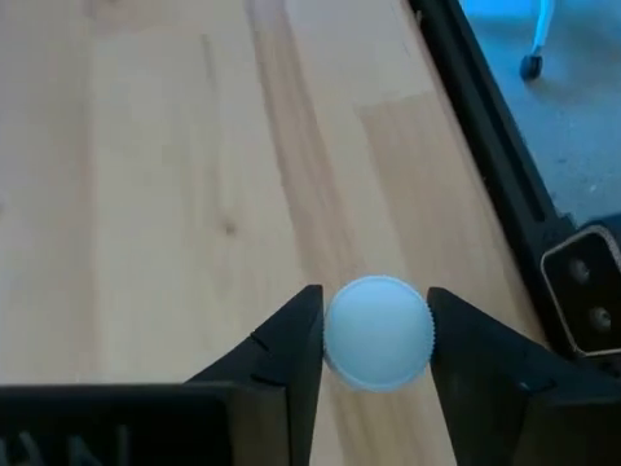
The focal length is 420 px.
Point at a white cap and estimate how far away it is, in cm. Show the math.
Location: (379, 338)
Endpoints: (379, 276), (379, 391)
Span in pixels = 391 − 276 = 115 px
Real span ≈ 2.6 cm
Depth = focal length × real span / span in pixels = 420 × 2.6 / 115 = 9.5 cm
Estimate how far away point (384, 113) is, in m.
0.226
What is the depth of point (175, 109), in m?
0.230
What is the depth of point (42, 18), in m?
0.257
